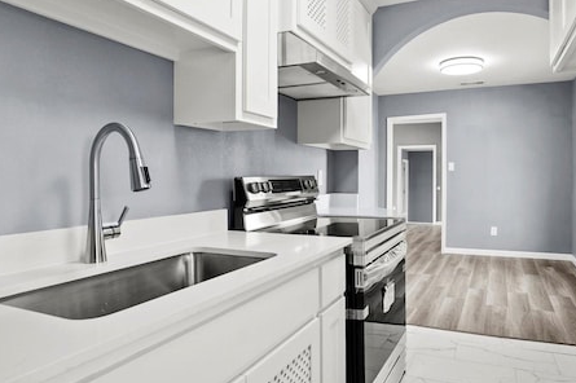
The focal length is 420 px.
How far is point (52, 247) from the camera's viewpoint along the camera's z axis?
1.31 metres

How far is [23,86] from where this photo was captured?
49.1 inches

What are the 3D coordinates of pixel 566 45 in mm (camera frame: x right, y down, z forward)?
(1437, -752, 1977)

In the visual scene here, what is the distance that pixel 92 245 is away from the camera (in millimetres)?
1323

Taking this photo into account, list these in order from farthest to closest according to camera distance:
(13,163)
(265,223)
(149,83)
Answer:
(265,223)
(149,83)
(13,163)

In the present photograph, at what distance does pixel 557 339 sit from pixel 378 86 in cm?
385

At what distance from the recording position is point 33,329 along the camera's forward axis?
77 cm

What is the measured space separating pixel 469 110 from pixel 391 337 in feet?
14.9

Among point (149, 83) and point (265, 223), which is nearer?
point (149, 83)

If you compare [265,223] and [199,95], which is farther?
[265,223]

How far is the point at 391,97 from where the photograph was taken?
622 cm

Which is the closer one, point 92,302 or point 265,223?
point 92,302

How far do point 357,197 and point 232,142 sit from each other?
1606mm

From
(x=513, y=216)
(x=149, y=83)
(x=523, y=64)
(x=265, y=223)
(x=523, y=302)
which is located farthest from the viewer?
(x=513, y=216)

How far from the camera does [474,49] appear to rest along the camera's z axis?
407 centimetres

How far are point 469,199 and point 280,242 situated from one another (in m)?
4.90

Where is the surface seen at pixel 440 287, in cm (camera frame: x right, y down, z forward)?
(155, 97, 415)

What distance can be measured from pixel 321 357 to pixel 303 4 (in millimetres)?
1512

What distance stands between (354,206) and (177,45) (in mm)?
2140

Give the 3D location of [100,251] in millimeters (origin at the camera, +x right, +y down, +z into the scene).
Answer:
(-548, 174, 1335)

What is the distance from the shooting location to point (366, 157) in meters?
5.09

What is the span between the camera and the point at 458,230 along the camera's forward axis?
5870 millimetres

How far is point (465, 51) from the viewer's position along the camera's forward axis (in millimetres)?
4132
